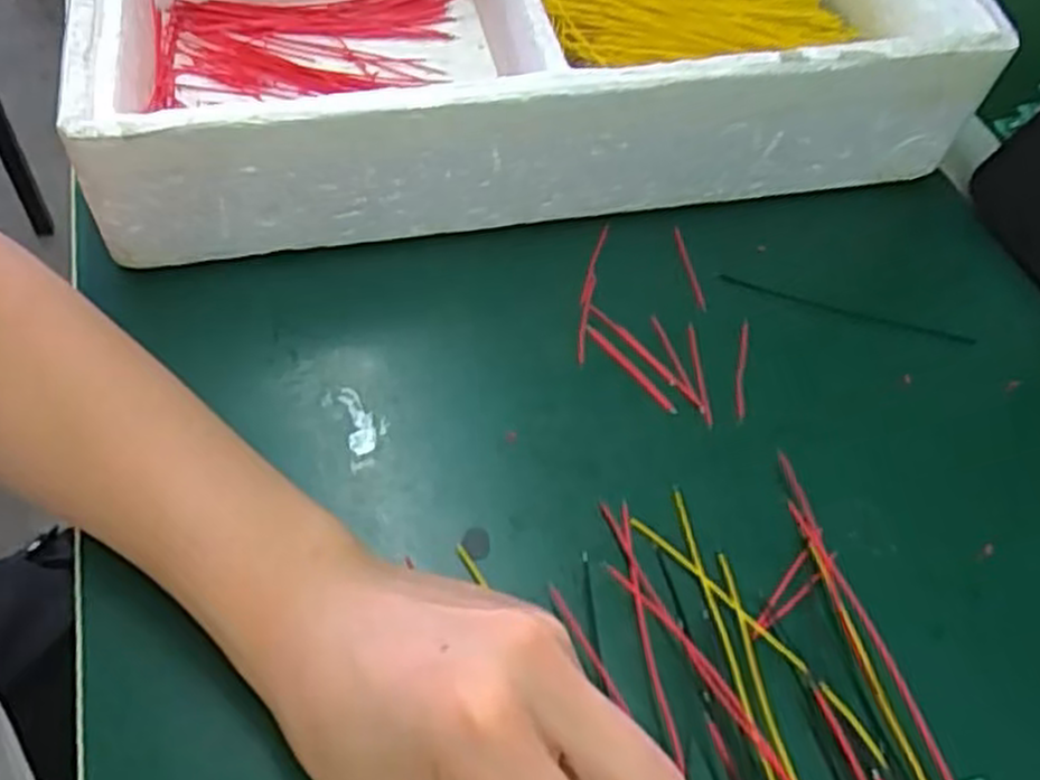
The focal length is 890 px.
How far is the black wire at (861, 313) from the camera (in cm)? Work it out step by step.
Edges: (718, 279), (973, 345)
Physical size ≈ 10.8 cm
Size in pixels = sqrt((973 - 718)^2 + (345 - 279)^2) = 263 px
Depth = focal length * physical size / size in pixels = 890 * 10.8 / 263 = 36.5 cm
